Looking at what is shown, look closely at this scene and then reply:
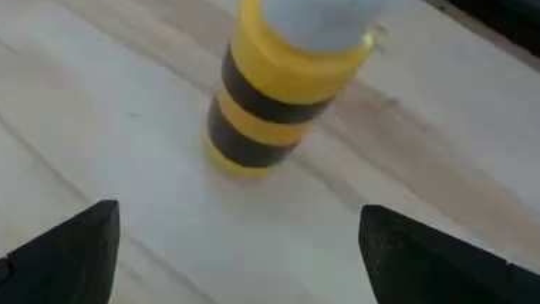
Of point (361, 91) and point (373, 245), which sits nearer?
point (373, 245)

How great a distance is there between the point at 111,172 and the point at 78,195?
1.4 centimetres

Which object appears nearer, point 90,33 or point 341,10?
point 341,10

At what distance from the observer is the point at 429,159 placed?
0.20m

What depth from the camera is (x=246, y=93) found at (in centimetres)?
12.4

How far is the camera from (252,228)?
16.7cm

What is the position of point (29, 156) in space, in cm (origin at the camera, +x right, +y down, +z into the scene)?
(-8.7, 0.2, 15.6)

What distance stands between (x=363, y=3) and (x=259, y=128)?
0.178 feet

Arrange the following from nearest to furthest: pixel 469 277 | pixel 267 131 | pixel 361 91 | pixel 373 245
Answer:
pixel 469 277 → pixel 373 245 → pixel 267 131 → pixel 361 91

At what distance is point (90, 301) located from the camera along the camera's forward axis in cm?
8.2

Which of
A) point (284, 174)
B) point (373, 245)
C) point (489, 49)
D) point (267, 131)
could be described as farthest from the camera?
point (489, 49)

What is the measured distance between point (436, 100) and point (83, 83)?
0.15 metres

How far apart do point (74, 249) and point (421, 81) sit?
17.3 centimetres

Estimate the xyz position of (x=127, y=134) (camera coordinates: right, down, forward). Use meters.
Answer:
(-0.054, -0.007, 0.168)

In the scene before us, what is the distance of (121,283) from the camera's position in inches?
5.88

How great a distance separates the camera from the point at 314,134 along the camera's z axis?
7.39 inches

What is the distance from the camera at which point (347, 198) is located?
0.18m

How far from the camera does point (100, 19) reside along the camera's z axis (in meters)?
0.18

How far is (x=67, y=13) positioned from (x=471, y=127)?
0.575 feet

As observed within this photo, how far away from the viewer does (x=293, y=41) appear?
0.10 meters

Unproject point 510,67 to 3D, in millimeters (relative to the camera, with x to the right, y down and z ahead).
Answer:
(107, -38, 224)

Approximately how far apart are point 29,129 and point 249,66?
0.314 feet

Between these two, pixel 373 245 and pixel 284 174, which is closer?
pixel 373 245
